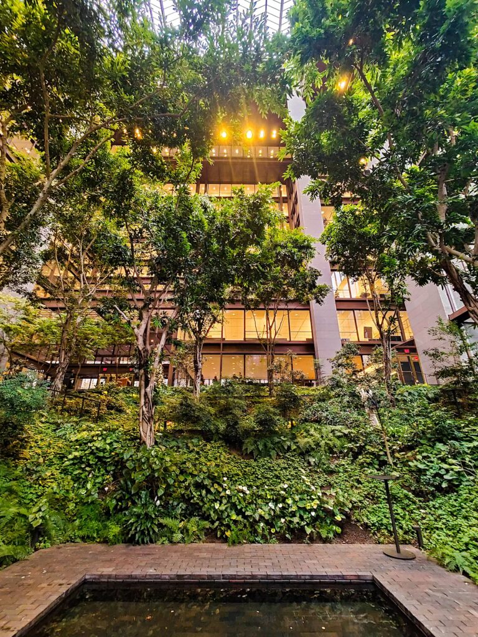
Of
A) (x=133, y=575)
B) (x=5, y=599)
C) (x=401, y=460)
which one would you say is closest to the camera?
(x=5, y=599)

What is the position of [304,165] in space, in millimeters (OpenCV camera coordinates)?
(1857, -4363, 7719)

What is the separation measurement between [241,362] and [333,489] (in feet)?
53.4

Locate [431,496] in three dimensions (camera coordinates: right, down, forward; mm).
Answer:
(4674, 4326, 6559)

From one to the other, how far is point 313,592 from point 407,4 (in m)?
10.6

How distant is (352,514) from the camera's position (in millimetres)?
6598

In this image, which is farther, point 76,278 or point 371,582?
point 76,278

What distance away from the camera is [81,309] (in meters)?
14.7

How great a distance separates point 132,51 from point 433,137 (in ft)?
22.9

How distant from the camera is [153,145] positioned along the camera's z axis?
762 centimetres

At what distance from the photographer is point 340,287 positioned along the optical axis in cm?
2488

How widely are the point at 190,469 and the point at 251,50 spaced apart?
10021 millimetres

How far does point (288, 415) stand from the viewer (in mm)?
11242

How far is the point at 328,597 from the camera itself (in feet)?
13.9

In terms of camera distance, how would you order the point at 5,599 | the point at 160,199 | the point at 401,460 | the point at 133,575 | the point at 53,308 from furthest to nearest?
the point at 53,308, the point at 160,199, the point at 401,460, the point at 133,575, the point at 5,599

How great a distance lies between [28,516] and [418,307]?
66.5 ft

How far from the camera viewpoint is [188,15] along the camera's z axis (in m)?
5.74

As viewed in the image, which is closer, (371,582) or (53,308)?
(371,582)

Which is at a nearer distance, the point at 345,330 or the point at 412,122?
the point at 412,122

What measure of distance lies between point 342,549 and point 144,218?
9.88 metres

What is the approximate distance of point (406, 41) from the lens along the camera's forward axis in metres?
5.84

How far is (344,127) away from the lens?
682 centimetres

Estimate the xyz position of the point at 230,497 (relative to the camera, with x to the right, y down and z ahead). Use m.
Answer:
(-0.20, 4.35, 6.58)
